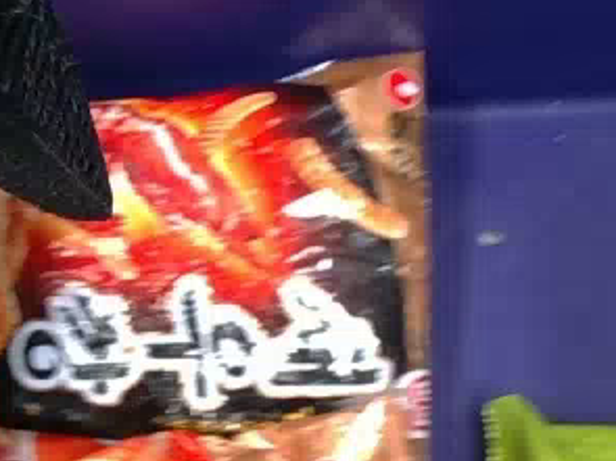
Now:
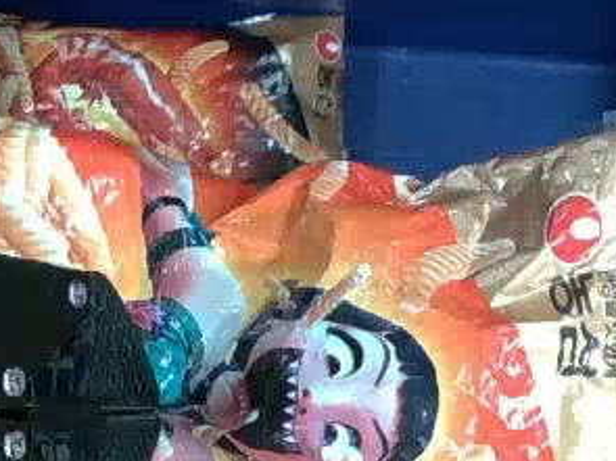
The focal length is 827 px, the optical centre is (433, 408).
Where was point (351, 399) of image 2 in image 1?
moved
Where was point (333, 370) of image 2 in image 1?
moved
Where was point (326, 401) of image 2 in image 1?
moved
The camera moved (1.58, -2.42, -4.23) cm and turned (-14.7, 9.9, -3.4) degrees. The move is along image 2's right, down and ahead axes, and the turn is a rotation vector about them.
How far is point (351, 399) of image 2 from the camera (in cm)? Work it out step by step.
Same point in image 1: it moved, so can't triangulate
Depth by eye ≈ 16.1 cm
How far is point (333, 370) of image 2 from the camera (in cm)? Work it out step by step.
Same point in image 1: it moved, so can't triangulate
Depth by eye ≈ 16.1 cm
